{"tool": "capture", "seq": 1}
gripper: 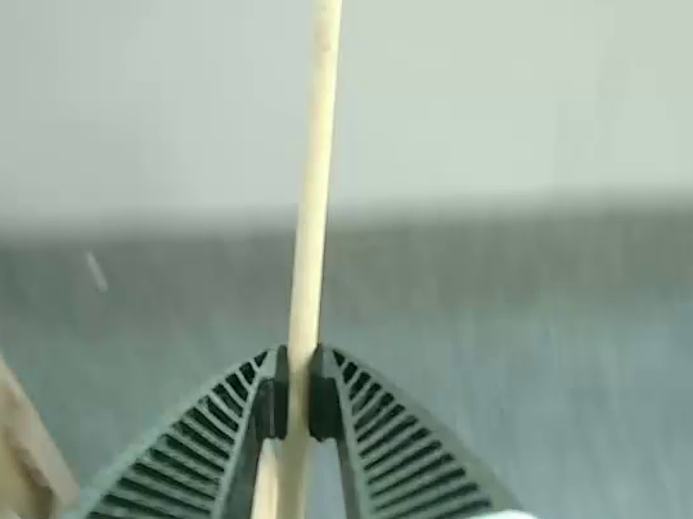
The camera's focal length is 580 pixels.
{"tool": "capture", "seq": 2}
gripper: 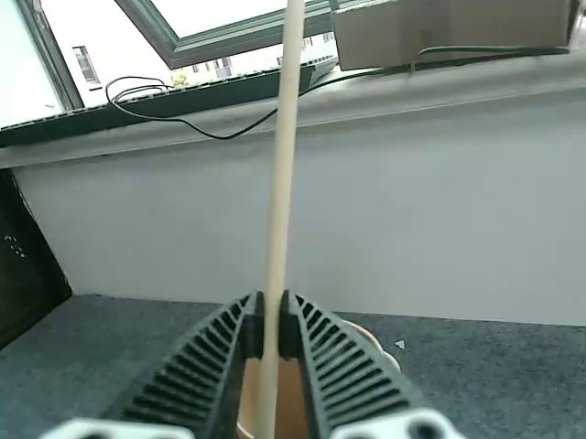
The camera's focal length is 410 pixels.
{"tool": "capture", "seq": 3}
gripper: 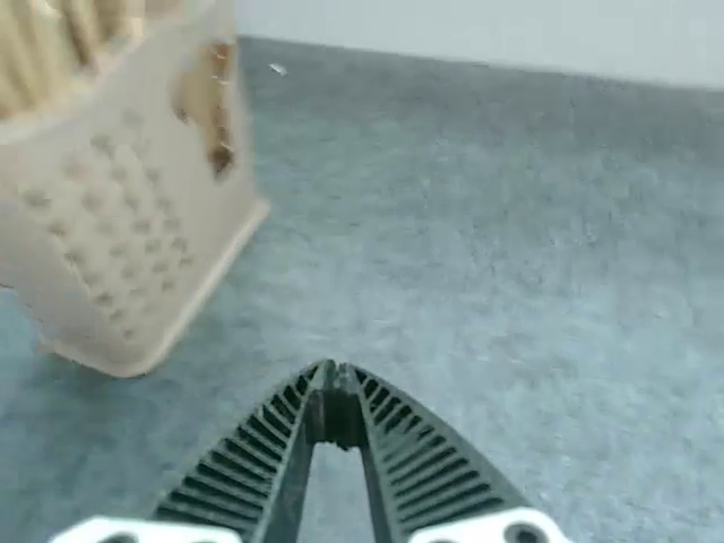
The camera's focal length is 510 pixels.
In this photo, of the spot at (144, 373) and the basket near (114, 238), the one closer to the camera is the basket near (114, 238).
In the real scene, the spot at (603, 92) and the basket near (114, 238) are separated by 40.4cm, point to point.
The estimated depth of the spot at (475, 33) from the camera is 45.6cm.
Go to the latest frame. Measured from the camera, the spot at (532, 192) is 36.3cm away.
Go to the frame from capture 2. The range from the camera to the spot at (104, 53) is 77.9cm.
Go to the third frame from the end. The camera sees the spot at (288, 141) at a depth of 44.5cm.
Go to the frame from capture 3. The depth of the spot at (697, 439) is 26.2cm.
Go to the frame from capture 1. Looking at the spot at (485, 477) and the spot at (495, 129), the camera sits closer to the spot at (485, 477).
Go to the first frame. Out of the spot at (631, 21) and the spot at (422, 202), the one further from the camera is the spot at (422, 202).
